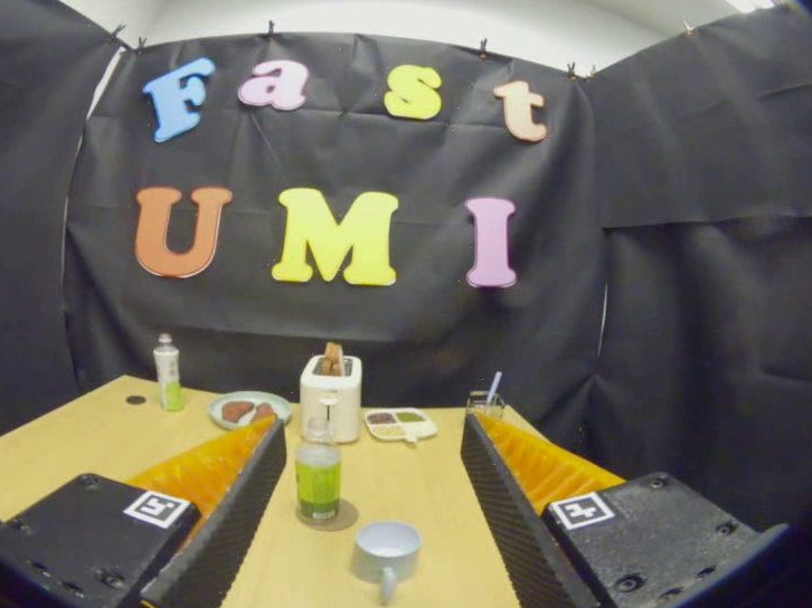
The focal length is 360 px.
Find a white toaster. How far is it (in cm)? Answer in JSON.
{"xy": [319, 385], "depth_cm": 67.8}
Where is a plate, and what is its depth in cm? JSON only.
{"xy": [254, 396], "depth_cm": 83.6}
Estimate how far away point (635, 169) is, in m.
0.89
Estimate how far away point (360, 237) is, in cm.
100.8
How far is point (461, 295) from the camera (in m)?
1.00
